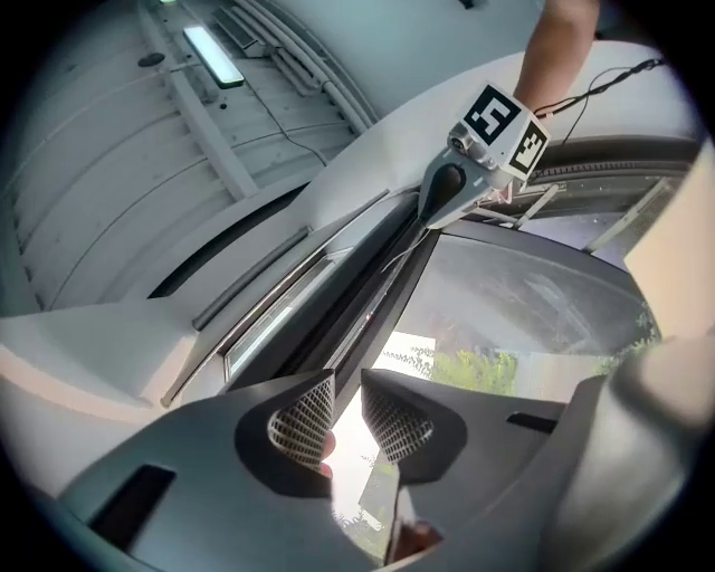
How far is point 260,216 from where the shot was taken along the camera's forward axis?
92.1 cm

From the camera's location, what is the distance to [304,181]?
1061 millimetres

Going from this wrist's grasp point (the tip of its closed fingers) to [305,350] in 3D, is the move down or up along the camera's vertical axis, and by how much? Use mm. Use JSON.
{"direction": "down", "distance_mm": 24}

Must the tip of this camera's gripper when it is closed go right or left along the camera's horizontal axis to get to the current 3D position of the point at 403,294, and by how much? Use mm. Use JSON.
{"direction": "right", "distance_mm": 74}

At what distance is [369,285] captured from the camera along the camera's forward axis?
24.9cm

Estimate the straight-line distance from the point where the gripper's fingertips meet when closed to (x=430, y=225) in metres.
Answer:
0.198

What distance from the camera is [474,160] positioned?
148mm

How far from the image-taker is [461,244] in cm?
41.1

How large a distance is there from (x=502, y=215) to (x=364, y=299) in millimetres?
421

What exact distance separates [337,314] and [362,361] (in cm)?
6.9

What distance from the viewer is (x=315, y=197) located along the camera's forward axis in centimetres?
72.3

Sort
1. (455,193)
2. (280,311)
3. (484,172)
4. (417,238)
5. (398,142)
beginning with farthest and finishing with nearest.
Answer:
(280,311) → (398,142) → (417,238) → (455,193) → (484,172)

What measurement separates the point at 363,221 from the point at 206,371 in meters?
0.754

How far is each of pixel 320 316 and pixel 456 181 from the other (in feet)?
0.860

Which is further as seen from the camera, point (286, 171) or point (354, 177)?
point (286, 171)

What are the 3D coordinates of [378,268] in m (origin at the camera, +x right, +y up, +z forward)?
(0.036, 0.028, 0.268)

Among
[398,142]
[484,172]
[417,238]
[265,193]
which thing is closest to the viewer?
[484,172]

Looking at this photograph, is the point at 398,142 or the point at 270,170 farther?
the point at 270,170

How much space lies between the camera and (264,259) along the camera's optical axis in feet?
2.518

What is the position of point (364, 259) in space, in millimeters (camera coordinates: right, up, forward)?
(14, 43, 273)

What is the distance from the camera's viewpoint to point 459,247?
402mm

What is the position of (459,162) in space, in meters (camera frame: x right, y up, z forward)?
(0.131, 0.156, 0.166)

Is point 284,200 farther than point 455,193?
Yes

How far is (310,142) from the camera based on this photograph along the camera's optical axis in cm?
126.7

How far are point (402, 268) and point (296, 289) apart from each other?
2.187ft

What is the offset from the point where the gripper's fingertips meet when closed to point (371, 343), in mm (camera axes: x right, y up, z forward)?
(13, -24, 113)

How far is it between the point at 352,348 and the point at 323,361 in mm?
41
